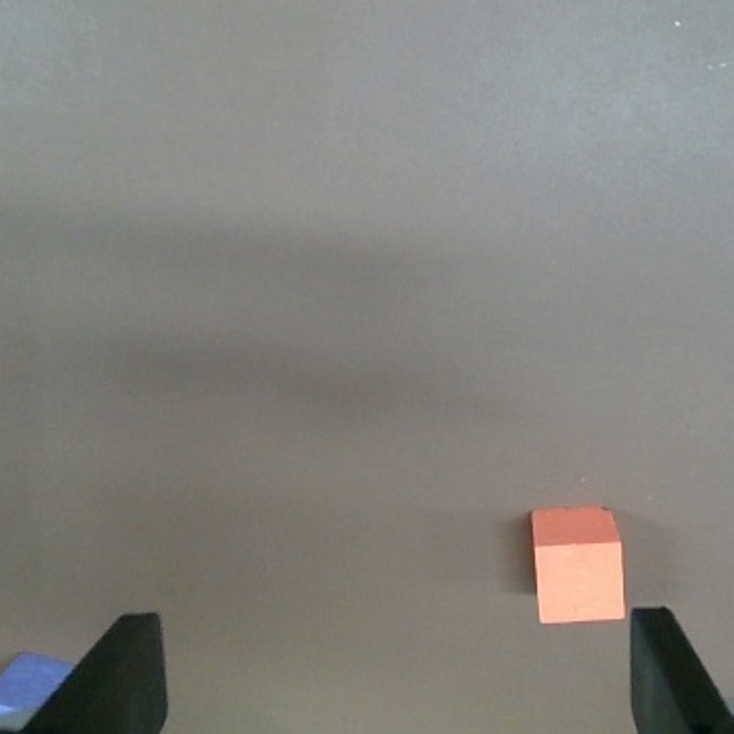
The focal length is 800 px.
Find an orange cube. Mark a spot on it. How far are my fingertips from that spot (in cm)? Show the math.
Where the fingertips would meet: at (399, 620), depth ≈ 16.4 cm
Orange cube: at (577, 542), depth ≈ 55.5 cm
Forward = object depth − fingertip depth = 55.5 − 16.4 = 39.1 cm
Right of the fingertips ≈ 9.8 cm
Down from the fingertips ≈ 8.8 cm
Distance = √(forward² + right² + down²) = √(39.1² + 9.8² + 8.8²) = 41.3 cm
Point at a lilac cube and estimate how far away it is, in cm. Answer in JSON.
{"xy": [29, 677], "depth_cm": 62.9}
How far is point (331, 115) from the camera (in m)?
0.545
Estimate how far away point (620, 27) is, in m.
0.523
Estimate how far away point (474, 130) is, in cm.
54.3
